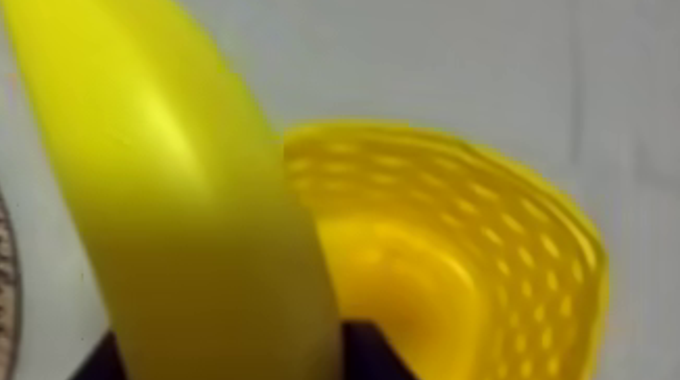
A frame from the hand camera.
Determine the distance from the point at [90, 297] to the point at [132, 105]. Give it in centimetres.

35.0 centimetres

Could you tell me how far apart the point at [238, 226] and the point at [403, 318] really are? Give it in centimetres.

35.0 centimetres

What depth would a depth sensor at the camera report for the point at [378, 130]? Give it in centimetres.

36.7 centimetres

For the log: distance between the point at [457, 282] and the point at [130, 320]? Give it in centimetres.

36.2 centimetres

